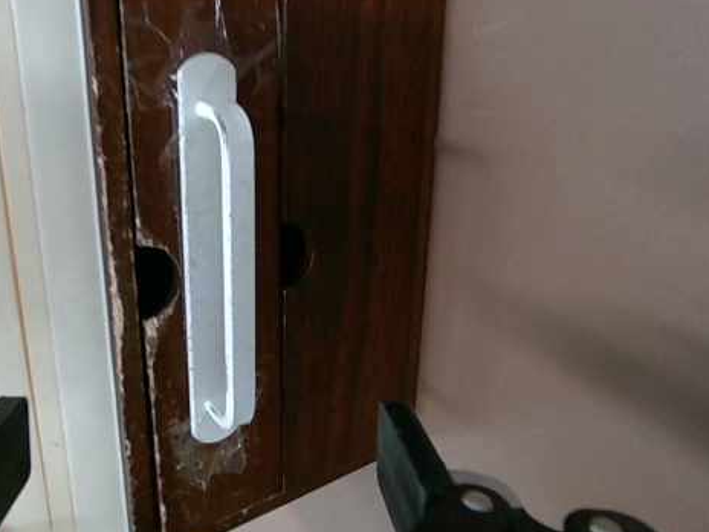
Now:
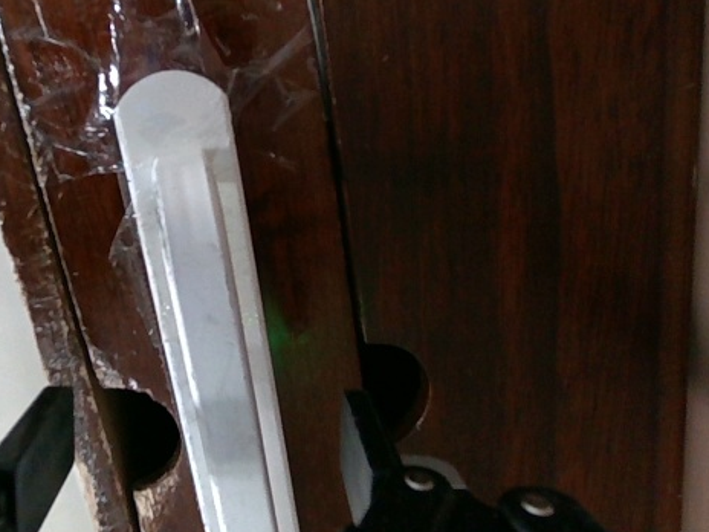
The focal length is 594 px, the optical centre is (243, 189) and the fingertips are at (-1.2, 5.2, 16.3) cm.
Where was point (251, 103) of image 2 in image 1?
[244, 78]
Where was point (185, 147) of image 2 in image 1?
[213, 96]
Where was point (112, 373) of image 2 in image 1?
[147, 235]
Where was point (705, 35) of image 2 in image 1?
[441, 73]
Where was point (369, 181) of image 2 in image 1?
[295, 128]
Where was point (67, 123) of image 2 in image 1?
[149, 75]
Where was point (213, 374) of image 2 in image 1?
[240, 213]
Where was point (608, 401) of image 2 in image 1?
[394, 265]
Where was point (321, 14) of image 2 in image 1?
[284, 35]
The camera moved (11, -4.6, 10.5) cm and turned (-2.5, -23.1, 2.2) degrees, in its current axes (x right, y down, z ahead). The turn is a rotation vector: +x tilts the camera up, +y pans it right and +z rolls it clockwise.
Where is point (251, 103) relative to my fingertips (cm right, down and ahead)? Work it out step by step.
Same point in image 1: (244, 78)
Lens distortion: small
Corrected for the turn = (244, 78) rotated by (2.5, 23.1, -2.2) degrees = (493, 35)
Shift in x = 493 - 251 = 242 px
Pixels from centre = 493 - 243 = 250 px
Depth = (focal length * move right - pixels from centre * move ahead) / shift = (594 * 11 - 250 * 10.5) / 242 = (6534 - 2625) / 242 = 3909 / 242 = 16.2 cm
Right of the camera = (x - centre x) * depth / focal length = (251 - 243) * 16.2 / 594 = 0.2 cm
Down from the camera = (y - centre y) * depth / focal length = (103 - 189) * 16.2 / 594 = -2.3 cm
Offset = (right, down, depth) - fingertips = (0.2, -2.3, 16.2) - (-1.2, 5.2, 16.3) = (1.4, -7.5, -0.1) cm
If I closed now, would that point be between the fingertips? no
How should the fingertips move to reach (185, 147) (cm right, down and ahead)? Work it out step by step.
Same point in image 1: (213, 96)
Lens distortion: small
Corrected for the turn = (213, 96) rotated by (2.5, 23.1, -2.2) degrees = (458, 59)
Shift in x = 458 - 185 = 273 px
Pixels from centre = 458 - 243 = 215 px
Depth = (focal length * move right - pixels from centre * move ahead) / shift = (594 * 11 - 215 * 10.5) / 273 = (6534 - 2257.5) / 273 = 4276.5 / 273 = 15.7 cm
Right of the camera = (x - centre x) * depth / focal length = (185 - 243) * 15.7 / 594 = -1.5 cm
Down from the camera = (y - centre y) * depth / focal length = (147 - 189) * 15.7 / 594 = -1.1 cm
Offset = (right, down, depth) - fingertips = (-1.5, -1.1, 15.7) - (-1.2, 5.2, 16.3) = (-0.3, -6.3, -0.6) cm
If I closed now, would that point be between the fingertips? no
